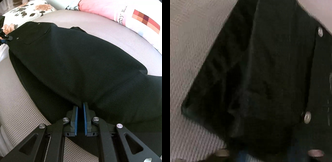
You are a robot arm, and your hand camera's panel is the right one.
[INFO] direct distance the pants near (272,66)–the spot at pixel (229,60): 4.3 cm.
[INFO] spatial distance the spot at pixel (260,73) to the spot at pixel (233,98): 3.4 cm.
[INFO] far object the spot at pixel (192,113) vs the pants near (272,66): The pants near (272,66).
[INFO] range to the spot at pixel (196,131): 14.4 cm.
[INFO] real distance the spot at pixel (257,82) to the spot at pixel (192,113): 6.5 cm.
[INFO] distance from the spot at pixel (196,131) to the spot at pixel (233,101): 5.5 cm.
